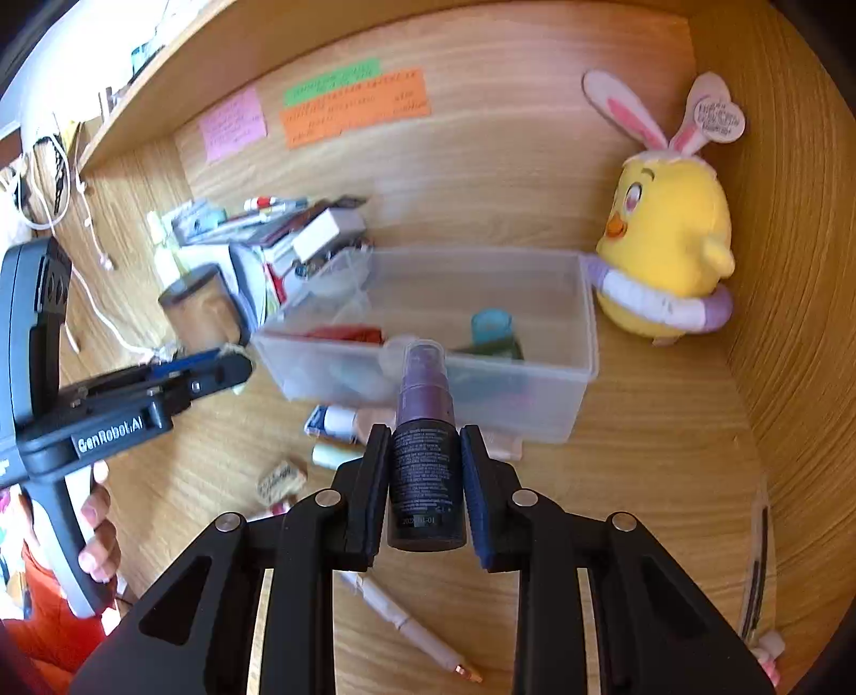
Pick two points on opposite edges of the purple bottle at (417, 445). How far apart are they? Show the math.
Physical size ~ 2.3 cm
Opposite edges: (392, 445), (459, 445)
Size in the image = 459 - 392 = 67 px
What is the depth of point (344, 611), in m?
0.148
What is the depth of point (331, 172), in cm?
38.7
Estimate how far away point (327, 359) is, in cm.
23.4
